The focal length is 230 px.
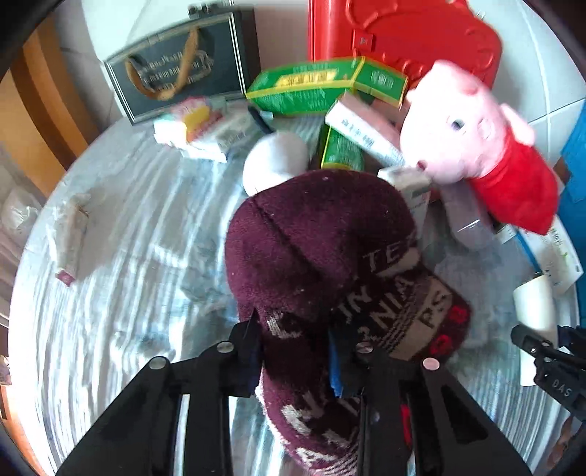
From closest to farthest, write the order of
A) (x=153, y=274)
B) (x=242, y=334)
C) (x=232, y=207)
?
(x=242, y=334) < (x=153, y=274) < (x=232, y=207)

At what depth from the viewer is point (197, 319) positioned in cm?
16.4

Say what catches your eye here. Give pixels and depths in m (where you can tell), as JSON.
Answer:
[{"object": "dark gift bag", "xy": [180, 74], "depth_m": 0.273}, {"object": "red case", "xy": [403, 37]}, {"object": "maroon knit hat", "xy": [315, 249], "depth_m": 0.097}, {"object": "pale striped tablecloth", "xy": [120, 293], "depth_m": 0.174}]

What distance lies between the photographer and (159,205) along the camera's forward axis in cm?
22.5

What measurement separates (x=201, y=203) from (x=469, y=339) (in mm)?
296

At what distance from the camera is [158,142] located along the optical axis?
0.963ft

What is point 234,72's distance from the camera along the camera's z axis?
0.974 feet

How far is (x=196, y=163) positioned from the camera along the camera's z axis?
0.837ft

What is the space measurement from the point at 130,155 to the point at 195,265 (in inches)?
10.97

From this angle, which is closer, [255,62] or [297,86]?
[297,86]

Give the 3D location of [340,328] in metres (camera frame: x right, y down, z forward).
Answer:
(0.021, 0.035, 0.091)

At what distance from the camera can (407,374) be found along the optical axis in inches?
2.56

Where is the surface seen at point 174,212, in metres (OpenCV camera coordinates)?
(-0.128, -0.038, 0.217)

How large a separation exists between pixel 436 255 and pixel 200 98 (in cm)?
37.7

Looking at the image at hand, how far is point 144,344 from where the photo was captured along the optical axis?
0.498ft

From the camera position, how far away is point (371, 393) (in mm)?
54

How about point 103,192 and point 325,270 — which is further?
point 103,192

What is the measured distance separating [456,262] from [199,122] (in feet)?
1.17
